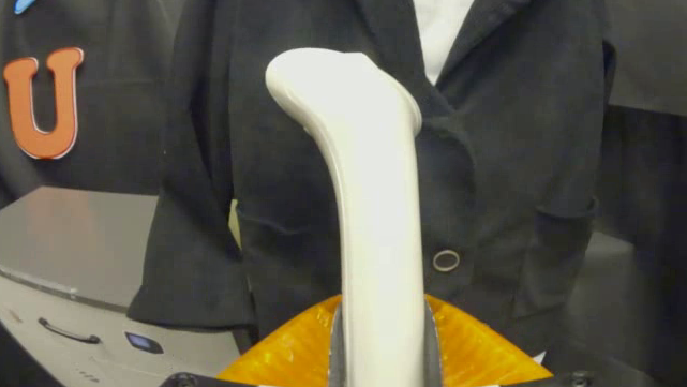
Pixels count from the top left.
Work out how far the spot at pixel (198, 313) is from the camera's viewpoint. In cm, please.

27.4 cm

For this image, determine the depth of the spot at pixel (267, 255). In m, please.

0.245 m

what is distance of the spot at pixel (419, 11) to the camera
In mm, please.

232 mm

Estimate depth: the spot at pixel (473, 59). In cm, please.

23.7 cm

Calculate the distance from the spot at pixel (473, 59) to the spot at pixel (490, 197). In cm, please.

12.6 cm

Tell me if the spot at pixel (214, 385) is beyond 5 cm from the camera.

yes

